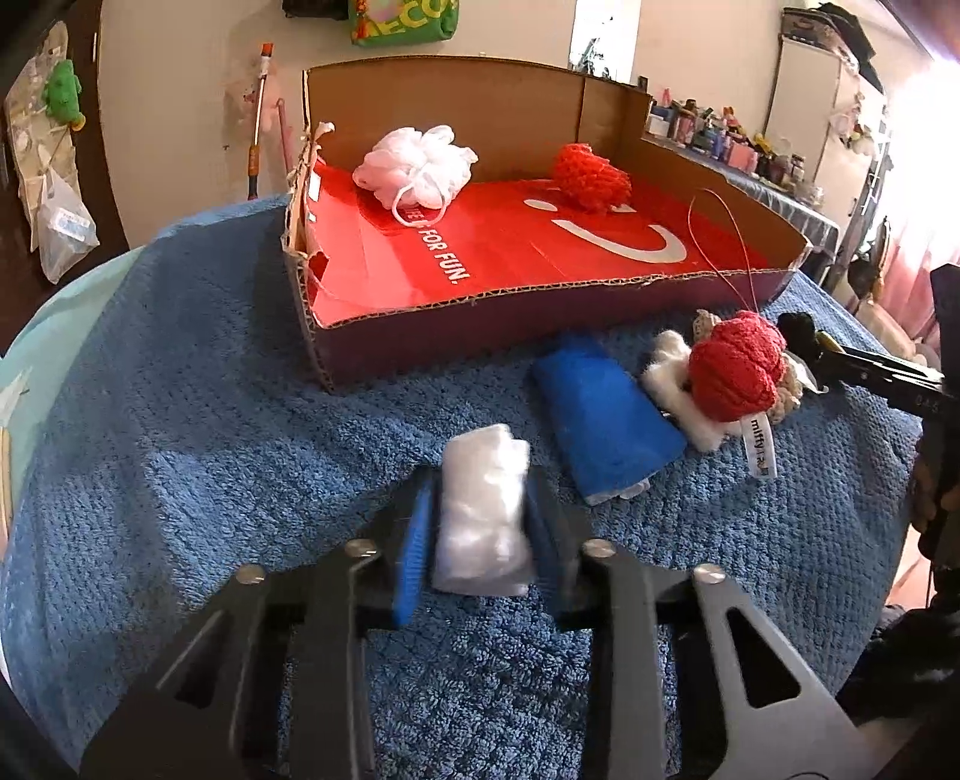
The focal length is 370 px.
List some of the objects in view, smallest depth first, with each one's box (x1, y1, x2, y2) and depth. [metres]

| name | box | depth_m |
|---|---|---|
| cardboard box | [284, 56, 809, 389] | 0.118 |
| red yarn bundle | [689, 311, 786, 422] | 0.127 |
| red crochet flower keychain | [688, 190, 787, 479] | 0.127 |
| blue cloth pouch | [533, 335, 687, 506] | 0.129 |
| red yarn bundle | [552, 143, 632, 212] | 0.295 |

